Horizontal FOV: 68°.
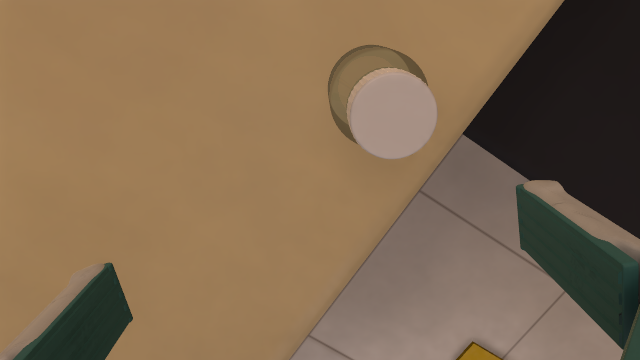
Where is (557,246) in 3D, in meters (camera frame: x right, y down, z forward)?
(0.069, 0.019, 0.138)

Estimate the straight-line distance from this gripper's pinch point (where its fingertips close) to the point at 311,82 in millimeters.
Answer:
111

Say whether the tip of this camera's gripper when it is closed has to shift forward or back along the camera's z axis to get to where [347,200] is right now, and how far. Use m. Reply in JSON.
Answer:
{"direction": "forward", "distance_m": 0.099}

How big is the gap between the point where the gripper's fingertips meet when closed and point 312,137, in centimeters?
10.1

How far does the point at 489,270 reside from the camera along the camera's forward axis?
3.659 ft

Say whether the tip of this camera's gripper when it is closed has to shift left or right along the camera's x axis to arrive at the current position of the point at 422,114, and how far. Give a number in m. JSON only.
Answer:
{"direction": "right", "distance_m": 0.038}

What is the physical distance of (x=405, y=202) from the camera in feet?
0.91

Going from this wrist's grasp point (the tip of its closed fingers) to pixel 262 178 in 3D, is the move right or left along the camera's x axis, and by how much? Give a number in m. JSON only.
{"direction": "left", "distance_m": 0.031}

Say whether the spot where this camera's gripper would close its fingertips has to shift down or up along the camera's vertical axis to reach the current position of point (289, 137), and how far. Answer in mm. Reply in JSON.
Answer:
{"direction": "up", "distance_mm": 50}

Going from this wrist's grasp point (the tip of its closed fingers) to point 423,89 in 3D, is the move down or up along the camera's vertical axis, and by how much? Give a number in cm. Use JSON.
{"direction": "up", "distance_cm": 5.8}

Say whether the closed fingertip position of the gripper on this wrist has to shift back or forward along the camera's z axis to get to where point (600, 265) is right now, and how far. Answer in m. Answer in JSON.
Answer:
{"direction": "back", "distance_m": 0.055}

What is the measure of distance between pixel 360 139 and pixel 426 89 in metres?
0.03

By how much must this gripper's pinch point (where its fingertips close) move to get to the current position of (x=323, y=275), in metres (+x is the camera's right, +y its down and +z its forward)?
(0.004, 0.031, 0.114)

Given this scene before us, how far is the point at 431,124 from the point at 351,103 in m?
0.03

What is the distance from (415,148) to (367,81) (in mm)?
30

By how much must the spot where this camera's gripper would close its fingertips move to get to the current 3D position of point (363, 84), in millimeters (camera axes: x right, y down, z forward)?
(17, -60, -2)

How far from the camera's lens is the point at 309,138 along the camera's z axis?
0.849ft

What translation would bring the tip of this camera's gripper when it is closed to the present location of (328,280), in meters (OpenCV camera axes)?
(0.007, 0.034, 0.116)

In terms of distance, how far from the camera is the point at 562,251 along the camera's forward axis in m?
0.14

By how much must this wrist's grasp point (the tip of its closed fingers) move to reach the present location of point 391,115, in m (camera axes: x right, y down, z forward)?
(0.027, -0.050, -0.001)
